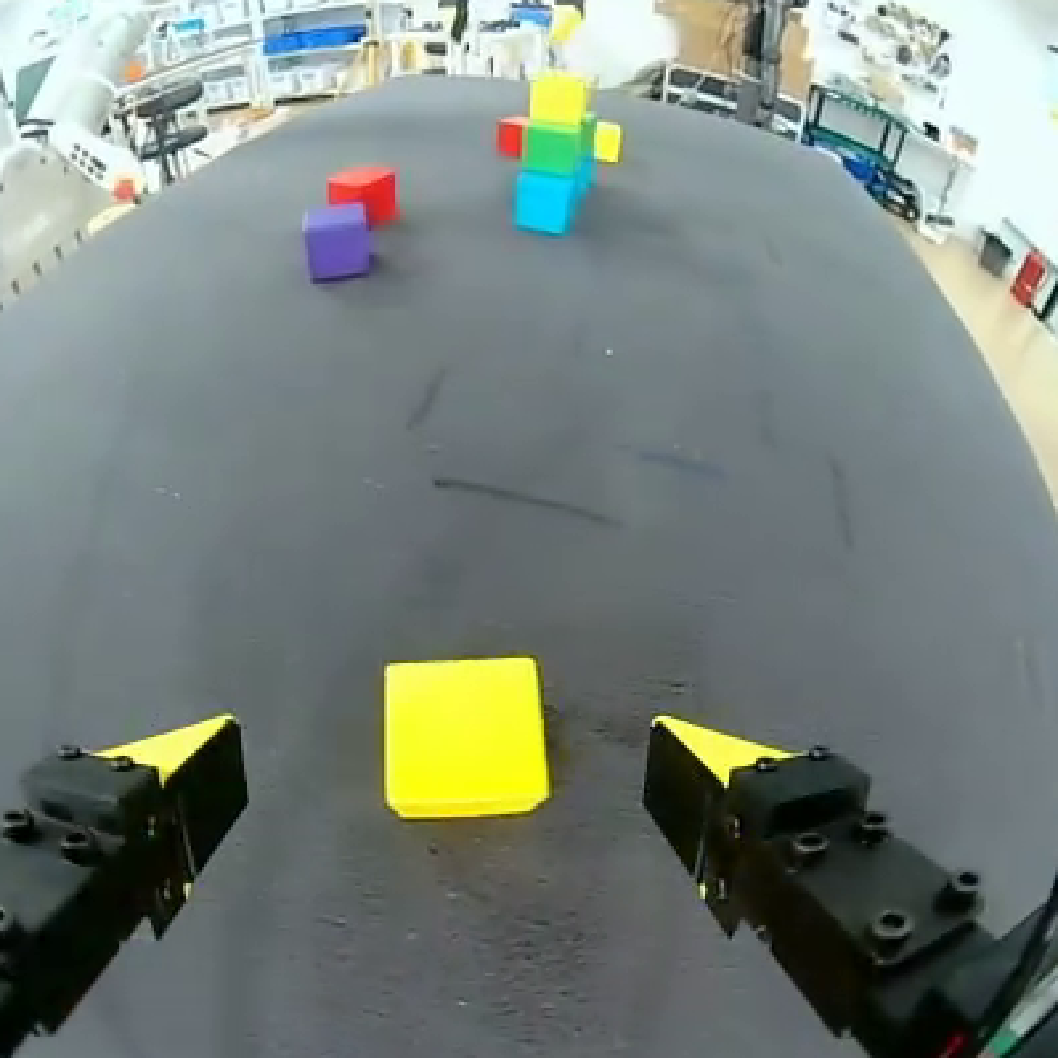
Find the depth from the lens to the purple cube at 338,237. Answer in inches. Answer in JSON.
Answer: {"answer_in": 9.2}
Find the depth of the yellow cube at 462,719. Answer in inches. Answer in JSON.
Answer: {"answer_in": 4.1}
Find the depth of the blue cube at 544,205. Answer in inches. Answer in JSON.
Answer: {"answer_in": 11.0}
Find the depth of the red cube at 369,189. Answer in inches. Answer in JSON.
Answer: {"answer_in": 10.7}
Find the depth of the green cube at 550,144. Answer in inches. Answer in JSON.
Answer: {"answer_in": 10.1}
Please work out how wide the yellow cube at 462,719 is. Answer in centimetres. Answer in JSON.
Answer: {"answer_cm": 3.0}
